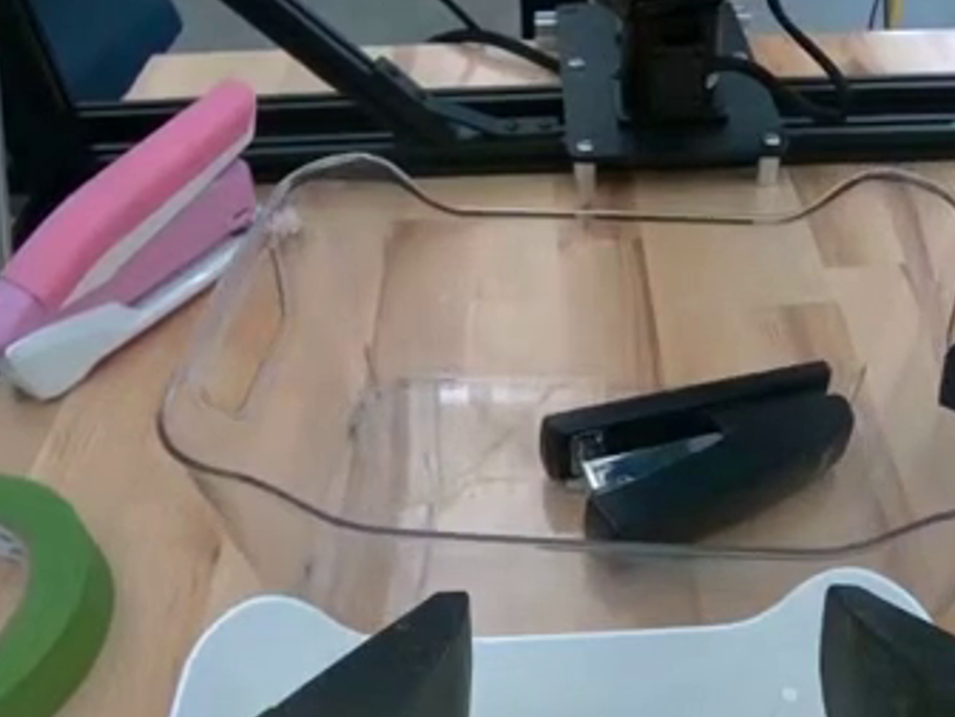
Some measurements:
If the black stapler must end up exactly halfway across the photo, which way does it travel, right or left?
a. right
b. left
b.
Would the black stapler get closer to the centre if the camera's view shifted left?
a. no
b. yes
a.
